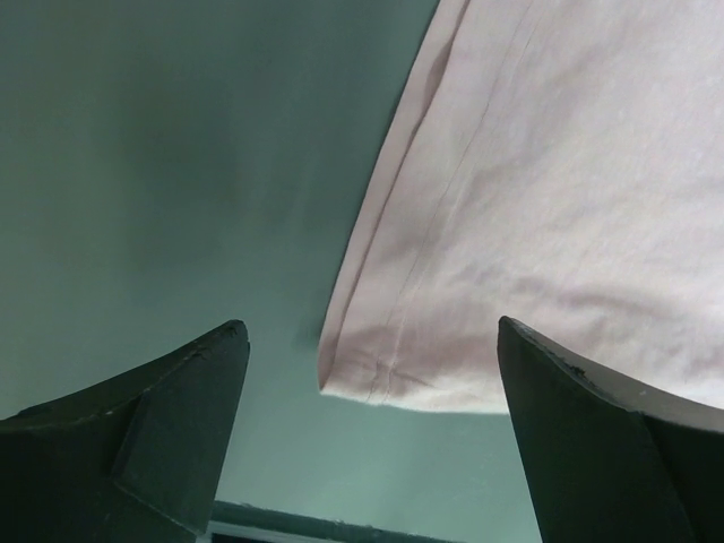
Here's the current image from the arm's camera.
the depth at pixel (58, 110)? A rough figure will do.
14 cm

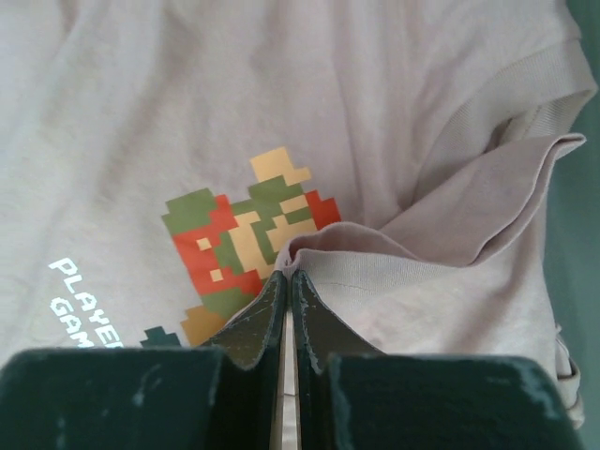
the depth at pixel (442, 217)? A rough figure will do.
17 cm

